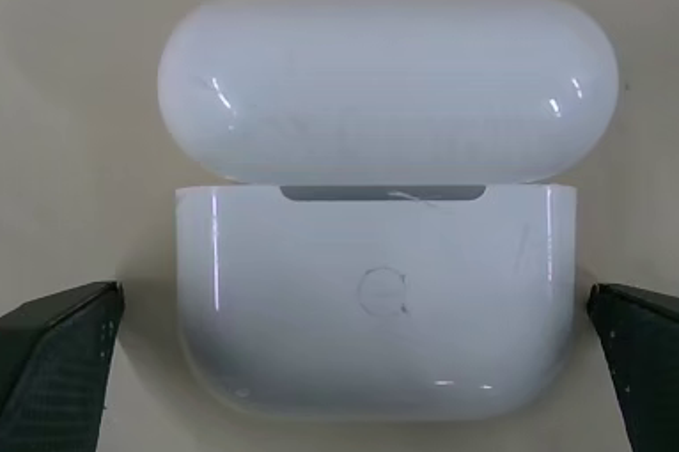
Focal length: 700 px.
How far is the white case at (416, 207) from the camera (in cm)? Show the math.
Actual span ≈ 5.1 cm
Endpoints: (177, 209), (572, 206)
Span in pixels = sqrt((572 - 177)^2 + (209 - 206)^2) = 395 px
Depth = focal length * actual span / span in pixels = 700 * 5.1 / 395 = 9.0 cm
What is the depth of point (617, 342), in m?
0.08
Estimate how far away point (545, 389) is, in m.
0.10
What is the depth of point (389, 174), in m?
0.08
